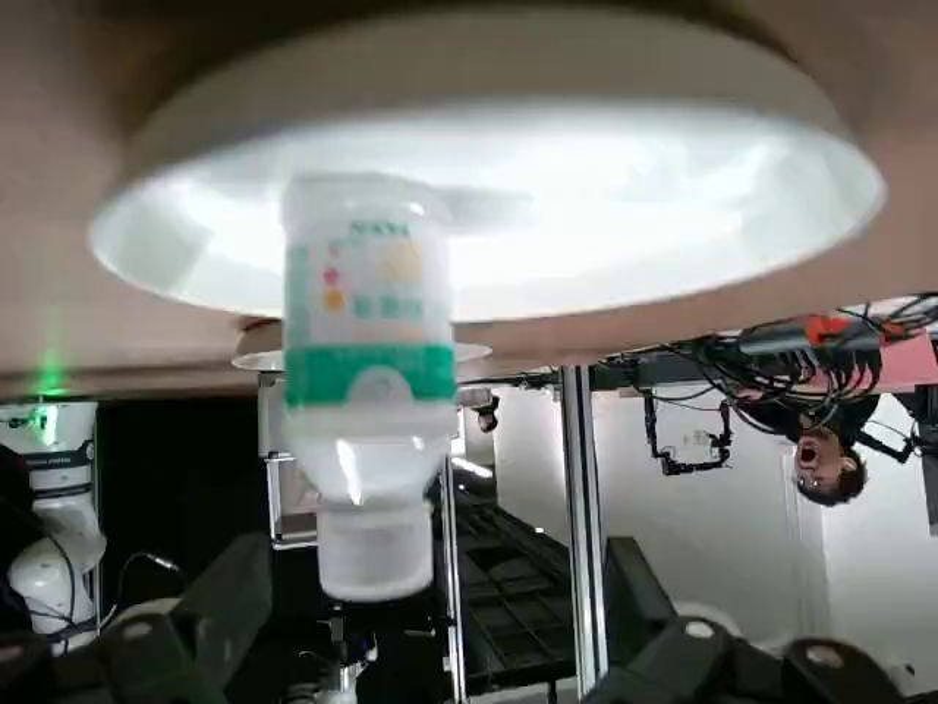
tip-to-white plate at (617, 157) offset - right by 0.04 metres, up by 0.10 metres, back by 0.01 metres
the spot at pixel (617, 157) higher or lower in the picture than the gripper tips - higher
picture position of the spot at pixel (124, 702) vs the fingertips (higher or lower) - lower
